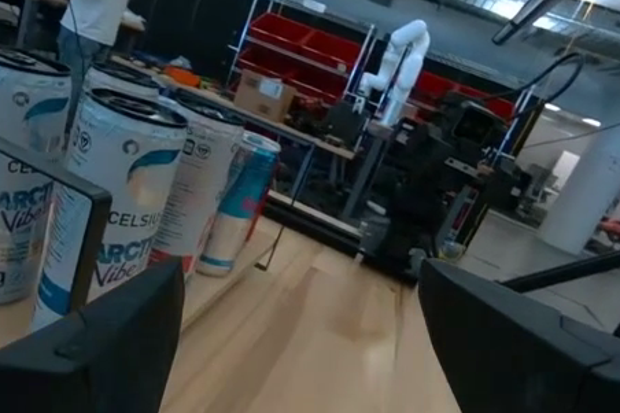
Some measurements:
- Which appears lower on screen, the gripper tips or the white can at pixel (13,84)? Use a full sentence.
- The gripper tips are lower in the 2D image.
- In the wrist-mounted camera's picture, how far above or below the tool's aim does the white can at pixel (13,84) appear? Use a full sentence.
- To bring the jaws onto the white can at pixel (13,84) vertically in the wrist view, the gripper should travel 1.4in up.
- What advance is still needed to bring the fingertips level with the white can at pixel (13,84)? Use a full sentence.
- The remaining forward travel before the fingers are even with the white can at pixel (13,84) is 5.5in.
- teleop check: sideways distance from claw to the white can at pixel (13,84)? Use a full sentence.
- The horizontal offset in the image from the tool tip to the white can at pixel (13,84) is 5.8in left.
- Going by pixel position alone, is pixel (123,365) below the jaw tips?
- Yes.
